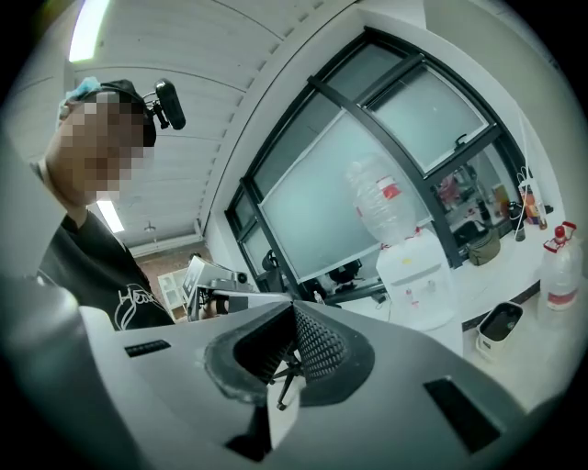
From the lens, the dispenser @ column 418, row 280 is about 47.0 cm away.
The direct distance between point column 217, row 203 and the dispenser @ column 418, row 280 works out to 295.7 cm.
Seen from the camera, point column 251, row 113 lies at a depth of 127.2 cm.
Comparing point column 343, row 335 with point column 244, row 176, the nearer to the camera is point column 343, row 335.
